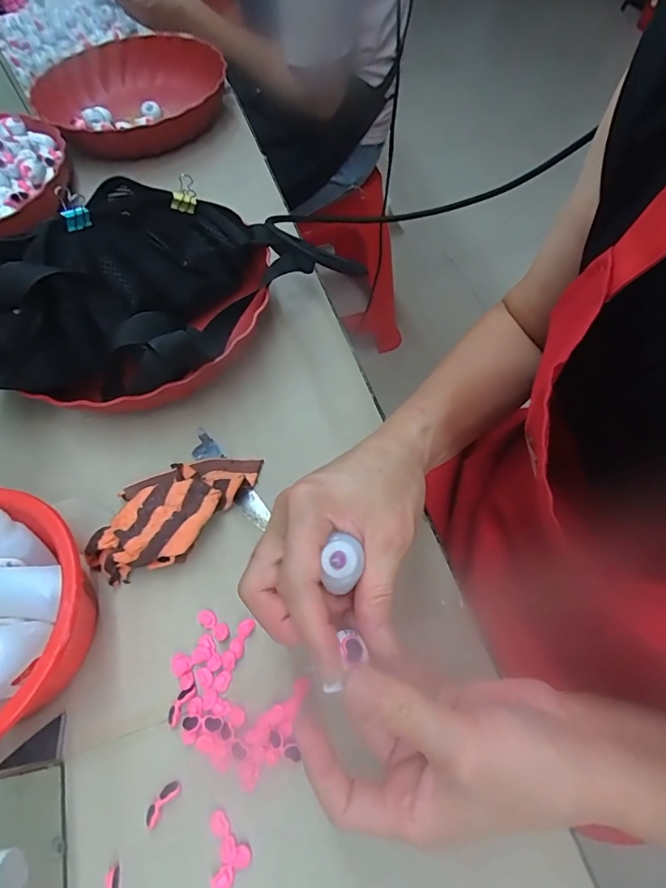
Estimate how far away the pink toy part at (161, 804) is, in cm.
26.0
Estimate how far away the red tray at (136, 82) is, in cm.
63.2
